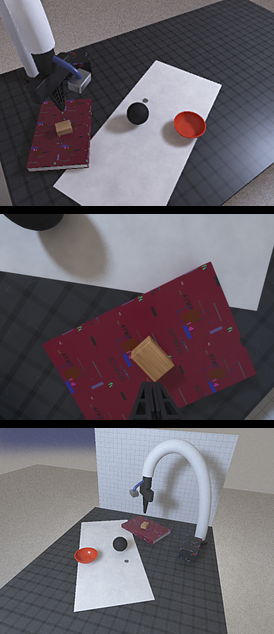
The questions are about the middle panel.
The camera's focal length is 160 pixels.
**Question:** Need depth of the block seen at (152, 359) from the camera. Give it in m. Roughly is fine. Leave out the unit.
**Answer:** 0.19

**Question:** In terms of depth, which comes first from the camera: the book seen at (177, 328) or the surface at (13, 406)?
**Answer:** book seen at (177, 328)

**Question:** What depth does the camera see the surface at (228, 419) at in m? Roughly is fine. Leave out the unit.
**Answer:** 0.26

**Question:** Depth reading at the surface at (217, 373) in m? Roughly is fine. Leave out the unit.
**Answer:** 0.22

**Question:** Compare the depth of the surface at (206, 269) and the surface at (19, 367). Which is farther?
**Answer:** surface at (19, 367)

